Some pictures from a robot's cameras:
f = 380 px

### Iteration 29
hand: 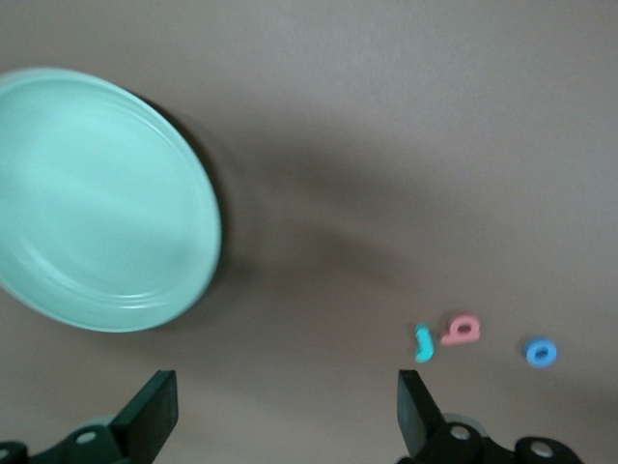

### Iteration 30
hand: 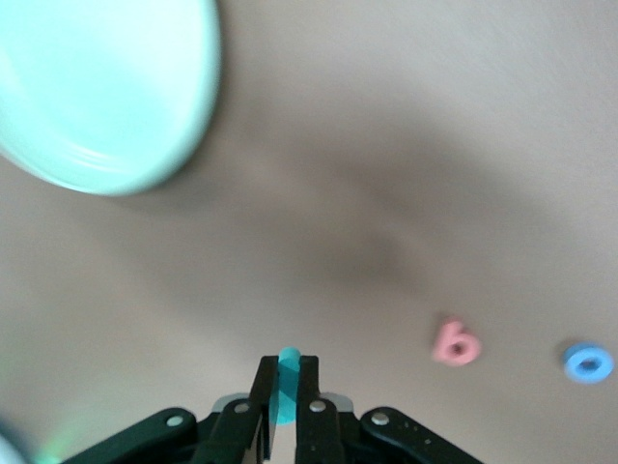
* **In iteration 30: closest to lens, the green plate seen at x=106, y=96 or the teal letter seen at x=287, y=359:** The teal letter.
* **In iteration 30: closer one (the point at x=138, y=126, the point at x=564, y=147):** The point at x=564, y=147.
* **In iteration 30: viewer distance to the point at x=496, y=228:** 22 cm.
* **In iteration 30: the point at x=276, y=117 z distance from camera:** 23 cm.
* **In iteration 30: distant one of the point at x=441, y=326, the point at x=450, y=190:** The point at x=441, y=326.
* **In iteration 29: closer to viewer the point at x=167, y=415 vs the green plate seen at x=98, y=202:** The point at x=167, y=415.
